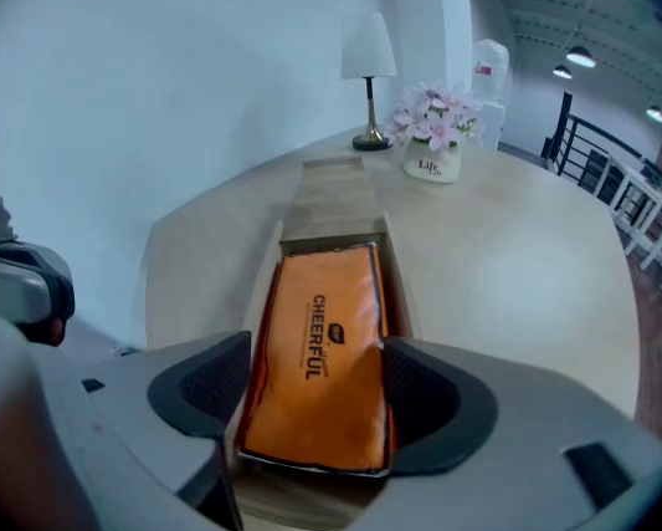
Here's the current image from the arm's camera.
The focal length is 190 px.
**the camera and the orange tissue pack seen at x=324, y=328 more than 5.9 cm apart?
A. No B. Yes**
B

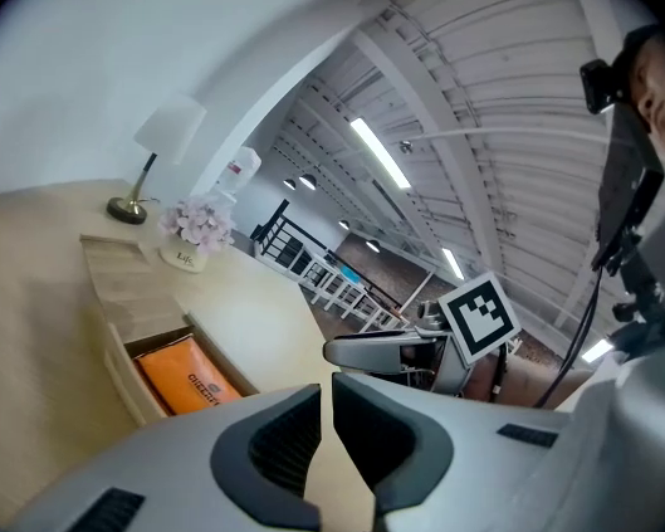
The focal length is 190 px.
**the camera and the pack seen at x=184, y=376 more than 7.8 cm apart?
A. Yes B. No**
A

